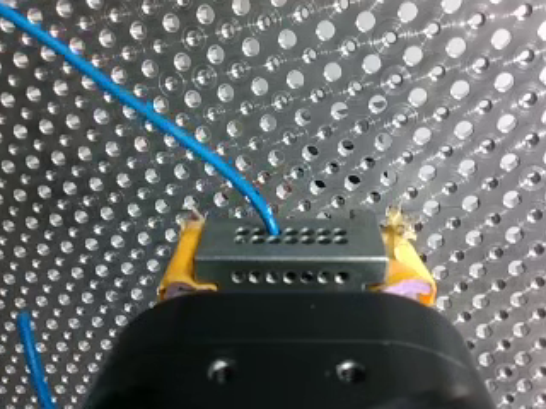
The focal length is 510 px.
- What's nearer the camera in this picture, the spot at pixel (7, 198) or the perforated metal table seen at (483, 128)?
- the perforated metal table seen at (483, 128)
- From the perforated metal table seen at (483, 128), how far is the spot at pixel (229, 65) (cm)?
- ~13.5 centimetres
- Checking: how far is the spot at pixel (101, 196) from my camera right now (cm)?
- ~32.9 centimetres
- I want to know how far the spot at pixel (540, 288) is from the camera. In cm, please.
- ~27.5 centimetres
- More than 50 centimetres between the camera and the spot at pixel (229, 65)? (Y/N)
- N
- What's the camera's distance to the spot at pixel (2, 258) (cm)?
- ~37.2 centimetres
